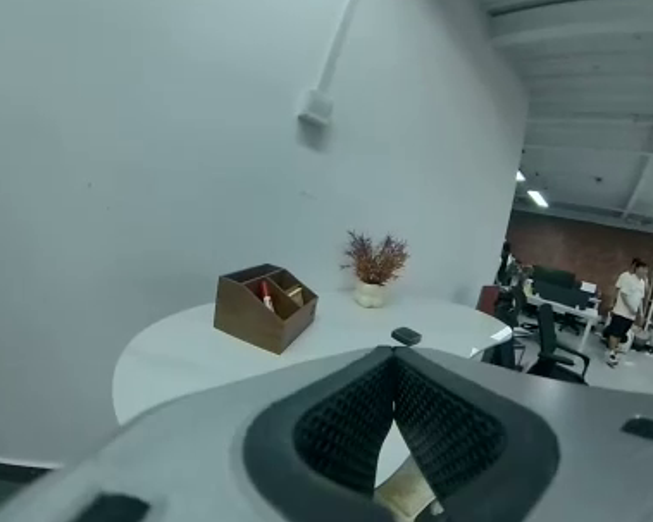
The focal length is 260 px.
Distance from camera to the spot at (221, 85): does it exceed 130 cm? no
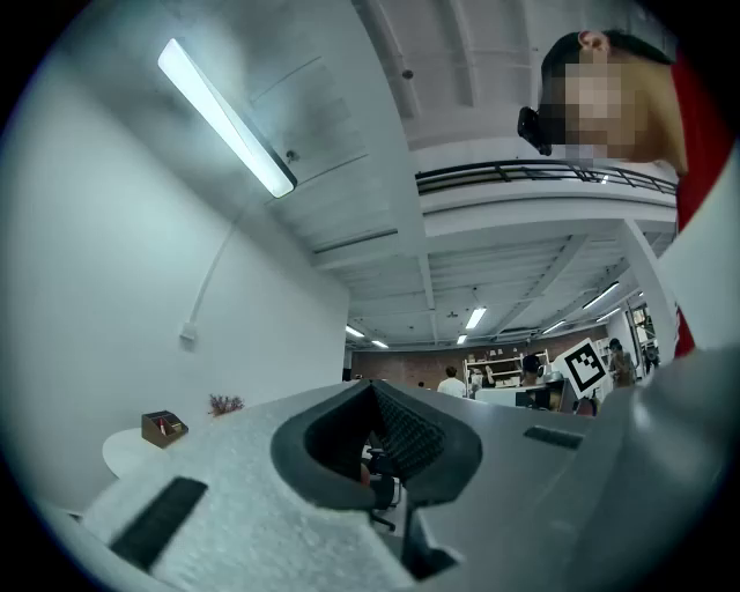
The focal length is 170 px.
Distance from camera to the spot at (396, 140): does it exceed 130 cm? no
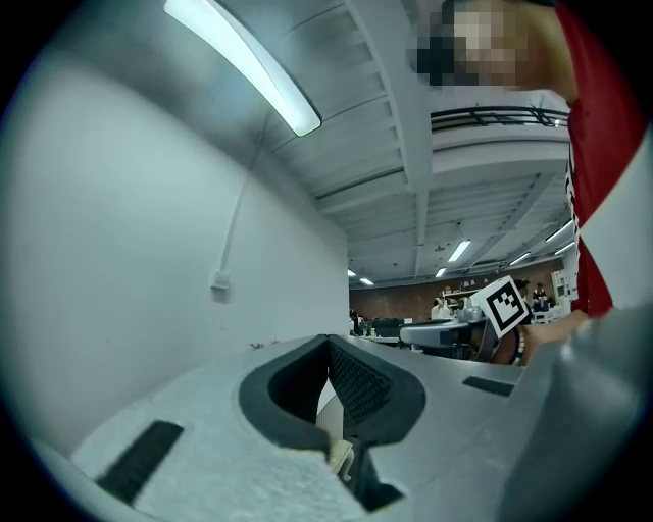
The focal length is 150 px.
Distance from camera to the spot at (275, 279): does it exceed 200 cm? no
